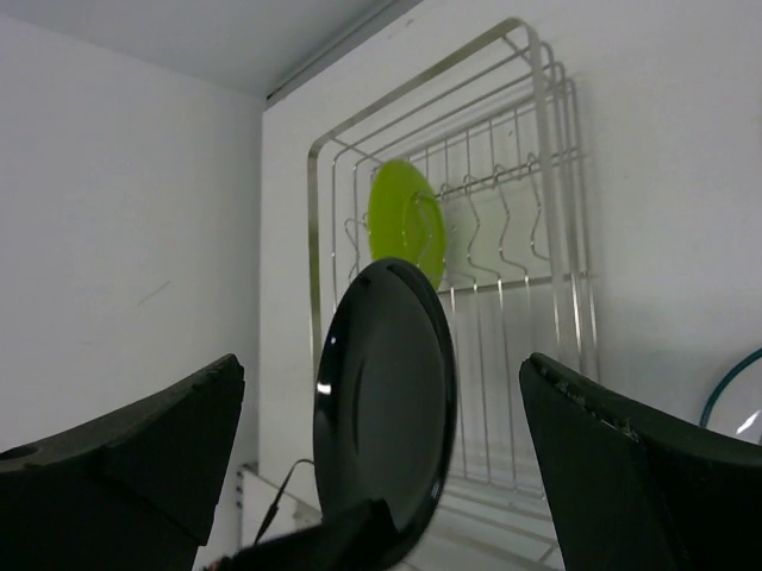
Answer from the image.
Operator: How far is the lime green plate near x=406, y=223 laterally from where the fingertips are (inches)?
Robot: 1.0 inches right
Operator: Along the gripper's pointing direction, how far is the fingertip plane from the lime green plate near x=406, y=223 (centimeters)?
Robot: approximately 23.1 centimeters
